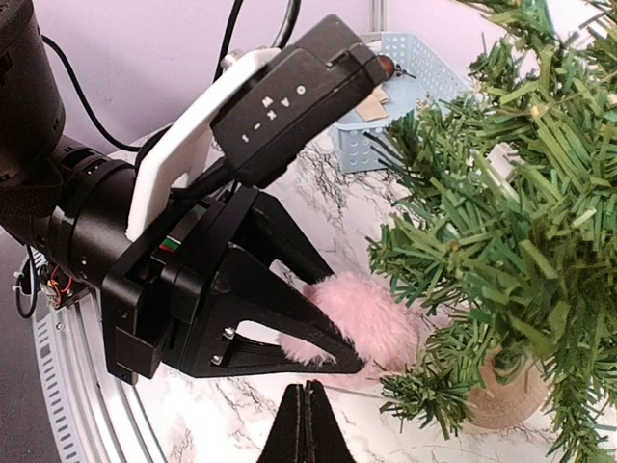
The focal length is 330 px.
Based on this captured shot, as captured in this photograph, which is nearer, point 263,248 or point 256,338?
point 263,248

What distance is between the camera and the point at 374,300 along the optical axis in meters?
0.126

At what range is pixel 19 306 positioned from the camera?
34.7 cm

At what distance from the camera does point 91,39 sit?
0.412 m

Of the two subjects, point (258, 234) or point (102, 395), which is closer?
point (258, 234)

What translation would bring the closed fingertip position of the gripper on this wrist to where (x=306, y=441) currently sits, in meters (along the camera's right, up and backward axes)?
(0.000, 0.004, 0.029)

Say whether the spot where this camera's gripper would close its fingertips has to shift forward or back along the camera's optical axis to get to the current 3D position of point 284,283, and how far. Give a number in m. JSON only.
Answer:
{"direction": "forward", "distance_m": 0.027}

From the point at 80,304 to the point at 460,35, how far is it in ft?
2.602

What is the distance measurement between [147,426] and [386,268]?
11.15 inches

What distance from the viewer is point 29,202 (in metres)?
0.099

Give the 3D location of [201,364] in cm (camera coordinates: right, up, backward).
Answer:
(-4.1, -5.6, -12.6)

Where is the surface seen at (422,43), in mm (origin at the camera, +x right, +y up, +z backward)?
(212, 320, -487)

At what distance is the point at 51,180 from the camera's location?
0.102 metres

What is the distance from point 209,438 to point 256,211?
0.758 feet

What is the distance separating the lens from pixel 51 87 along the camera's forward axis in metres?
0.087

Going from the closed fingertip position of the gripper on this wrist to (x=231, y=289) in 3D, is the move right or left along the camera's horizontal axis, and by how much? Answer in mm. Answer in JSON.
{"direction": "left", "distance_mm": 23}

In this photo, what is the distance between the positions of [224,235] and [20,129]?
0.082 meters

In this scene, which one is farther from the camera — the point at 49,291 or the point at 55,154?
the point at 49,291

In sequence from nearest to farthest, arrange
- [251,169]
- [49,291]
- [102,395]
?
1. [251,169]
2. [102,395]
3. [49,291]

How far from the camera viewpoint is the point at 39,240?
0.372ft

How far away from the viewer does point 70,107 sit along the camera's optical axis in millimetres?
464

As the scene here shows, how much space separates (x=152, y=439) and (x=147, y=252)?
10.20 inches

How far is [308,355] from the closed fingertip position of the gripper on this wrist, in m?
0.038

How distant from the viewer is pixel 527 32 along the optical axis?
63 millimetres

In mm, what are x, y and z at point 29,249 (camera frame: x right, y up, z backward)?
(-366, -27, -345)

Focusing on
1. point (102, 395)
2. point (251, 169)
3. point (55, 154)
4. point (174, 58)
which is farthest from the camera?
point (174, 58)

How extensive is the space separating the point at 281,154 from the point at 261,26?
0.626 meters
